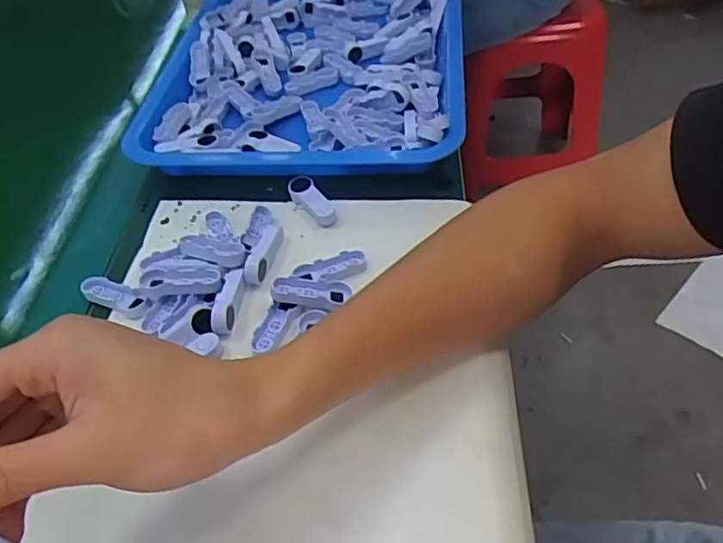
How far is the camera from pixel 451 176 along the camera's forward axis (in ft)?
1.50

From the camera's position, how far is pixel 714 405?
1.09m

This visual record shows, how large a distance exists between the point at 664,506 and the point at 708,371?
28.2 centimetres

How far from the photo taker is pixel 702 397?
3.599 ft

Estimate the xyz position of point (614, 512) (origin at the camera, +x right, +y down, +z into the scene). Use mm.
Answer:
(408, 387, 989)

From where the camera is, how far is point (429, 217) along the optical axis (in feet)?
1.46

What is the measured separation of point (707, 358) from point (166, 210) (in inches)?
41.71

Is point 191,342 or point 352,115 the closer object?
point 191,342

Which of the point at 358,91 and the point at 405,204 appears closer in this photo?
the point at 405,204

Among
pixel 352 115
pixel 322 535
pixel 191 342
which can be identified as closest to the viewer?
pixel 322 535

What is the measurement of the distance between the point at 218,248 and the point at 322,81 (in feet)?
0.75

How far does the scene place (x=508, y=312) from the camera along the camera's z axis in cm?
33.3

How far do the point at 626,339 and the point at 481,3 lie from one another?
26.35 inches

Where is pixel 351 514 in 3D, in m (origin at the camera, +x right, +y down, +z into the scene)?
(-0.005, 0.116, 0.293)

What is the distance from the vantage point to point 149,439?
0.22m

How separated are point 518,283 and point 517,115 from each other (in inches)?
58.26

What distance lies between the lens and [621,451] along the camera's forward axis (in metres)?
1.06

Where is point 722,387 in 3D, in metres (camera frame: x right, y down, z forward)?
(0.649, 0.208, 1.105)

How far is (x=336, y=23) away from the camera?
636 mm

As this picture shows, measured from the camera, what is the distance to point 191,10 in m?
0.70

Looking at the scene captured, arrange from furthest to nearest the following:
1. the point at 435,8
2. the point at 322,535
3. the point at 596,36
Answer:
the point at 596,36, the point at 435,8, the point at 322,535

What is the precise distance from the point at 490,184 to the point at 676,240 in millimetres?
1087
